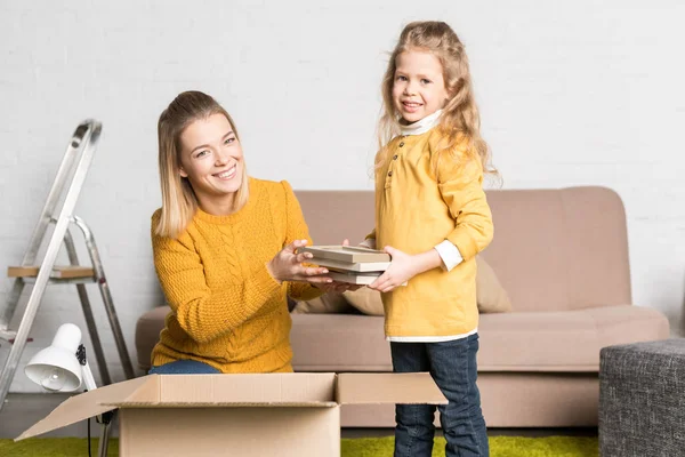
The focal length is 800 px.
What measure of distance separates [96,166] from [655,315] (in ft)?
8.05

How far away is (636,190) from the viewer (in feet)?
11.8

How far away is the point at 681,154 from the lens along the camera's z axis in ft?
11.7

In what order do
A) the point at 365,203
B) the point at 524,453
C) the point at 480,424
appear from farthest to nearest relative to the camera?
the point at 365,203 > the point at 524,453 > the point at 480,424

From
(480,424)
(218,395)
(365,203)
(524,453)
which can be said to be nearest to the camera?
(218,395)

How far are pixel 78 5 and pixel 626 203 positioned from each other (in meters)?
2.63

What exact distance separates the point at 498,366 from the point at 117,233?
1906 millimetres

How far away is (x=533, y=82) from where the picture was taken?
3.58m

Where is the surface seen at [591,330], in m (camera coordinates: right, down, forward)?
(0.83, 0.34, 2.66)

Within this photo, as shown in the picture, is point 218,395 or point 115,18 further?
point 115,18

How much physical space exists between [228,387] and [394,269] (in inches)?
17.7

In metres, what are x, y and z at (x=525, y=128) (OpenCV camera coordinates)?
(0.82, -0.45, 3.59)

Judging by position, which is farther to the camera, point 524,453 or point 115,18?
point 115,18

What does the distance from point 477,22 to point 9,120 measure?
86.1 inches

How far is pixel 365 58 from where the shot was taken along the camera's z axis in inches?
142

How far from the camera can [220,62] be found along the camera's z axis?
362 cm

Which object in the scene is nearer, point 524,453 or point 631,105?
point 524,453

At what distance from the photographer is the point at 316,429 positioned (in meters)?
1.08

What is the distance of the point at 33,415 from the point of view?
329 cm

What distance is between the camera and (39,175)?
147 inches

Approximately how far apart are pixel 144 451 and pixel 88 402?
10 centimetres

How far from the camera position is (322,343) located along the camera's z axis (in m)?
2.66

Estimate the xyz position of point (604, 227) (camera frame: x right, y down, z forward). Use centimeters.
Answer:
(107, 0, 328)
